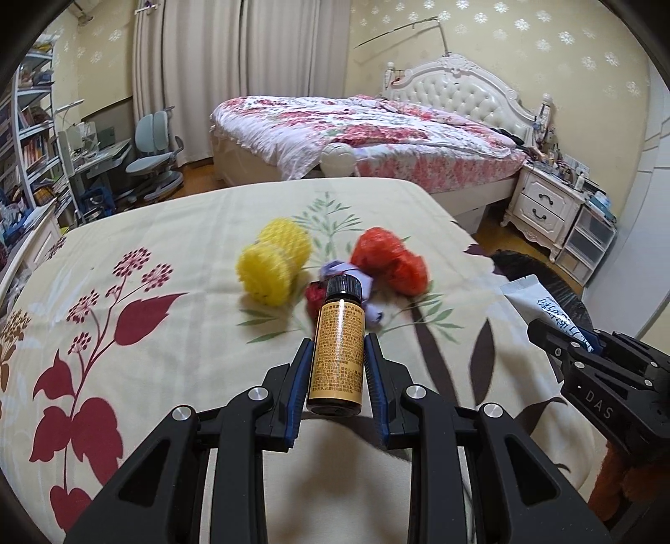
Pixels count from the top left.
the point at (356,342) camera range: 111 millimeters
measured depth of the small brown bottle near (336,351): 106 millimeters
depth of the point at (505,149): 1211 millimeters
deeper of the point at (289,161) and the point at (293,287): the point at (289,161)
measured depth of the point at (384,91): 2424 millimeters
camera depth of the point at (139,360): 156 millimeters
